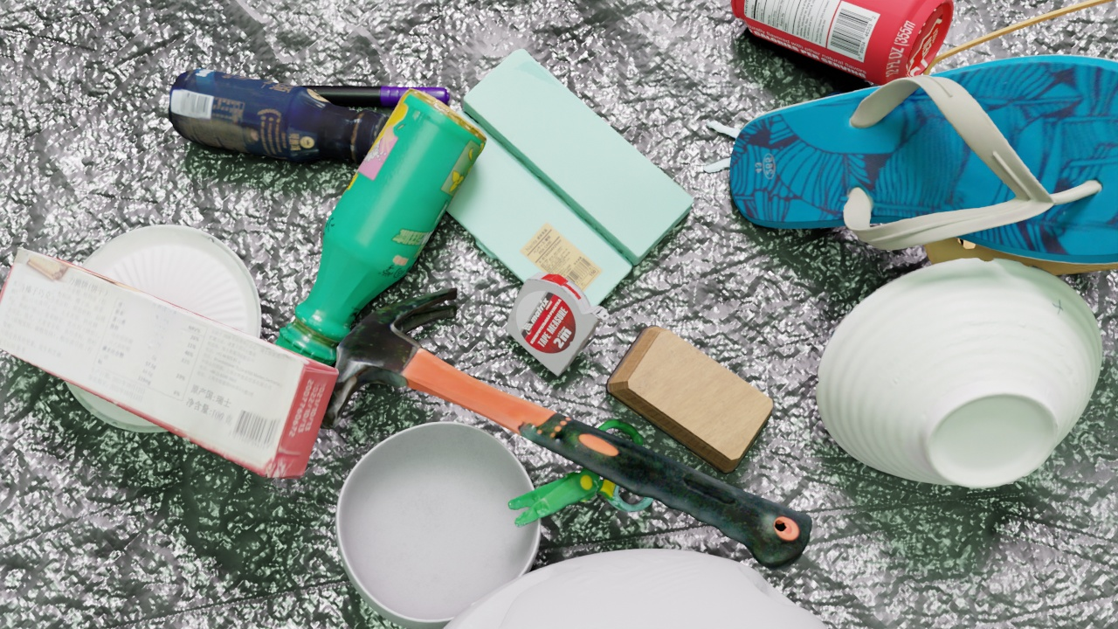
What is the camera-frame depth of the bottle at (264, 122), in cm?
60.4
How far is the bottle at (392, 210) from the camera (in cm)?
57.7
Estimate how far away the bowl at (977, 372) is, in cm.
50.4
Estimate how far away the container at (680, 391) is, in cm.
56.1
